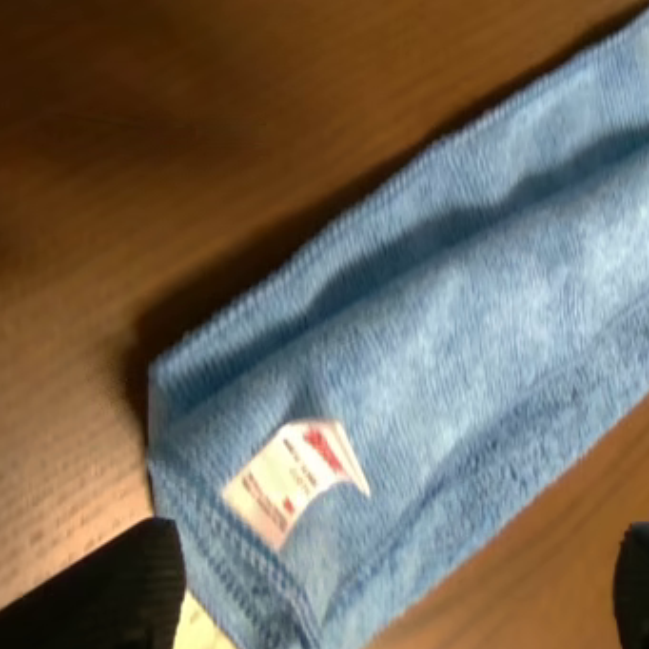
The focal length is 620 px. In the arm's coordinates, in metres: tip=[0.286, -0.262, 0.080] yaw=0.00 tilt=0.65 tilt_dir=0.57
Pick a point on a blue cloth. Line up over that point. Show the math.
Blue cloth: at (478, 318)
Where the gripper would land: (253, 448)
Error right in the picture ≈ 0.075 m
Error up in the picture ≈ 0.026 m
Picture right, in the arm's axes = (cos(yaw), sin(yaw)) = (cos(0.00), sin(0.00)) = (1.000, 0.000)
Picture up, in the arm's axes = (-sin(yaw), cos(yaw)) = (0.000, 1.000)
Move = error right × picture right + error up × picture up = 0.075 × (1.000, 0.000) + 0.026 × (0.000, 1.000) = (0.075, 0.026) m
New position = tip + move = (0.286, -0.262) + (0.075, 0.026) = (0.361, -0.236) m
Distance to move = √(0.075² + 0.026²) = 0.079 m
Already lined up (within 0.02 m)? 0.079 ≥ 0.02, so no
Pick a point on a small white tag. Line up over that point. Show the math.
Small white tag: at (305, 461)
Where the gripper would land: (253, 448)
Error right in the picture ≈ 0.014 m
Error up in the picture ≈ -0.007 m
Picture right, in the arm's axes = (cos(yaw), sin(yaw)) = (cos(0.00), sin(0.00)) = (1.000, 0.000)
Picture up, in the arm's axes = (-sin(yaw), cos(yaw)) = (0.000, 1.000)
Move = error right × picture right + error up × picture up = 0.014 × (1.000, 0.000) + (-0.007) × (0.000, 1.000) = (0.014, -0.007) m
New position = tip + move = (0.286, -0.262) + (0.014, -0.007) = (0.300, -0.269) m
Distance to move = √(0.014² + (-0.007)²) = 0.016 m
Already lined up (within 0.02 m)? 0.016 < 0.02, so yes
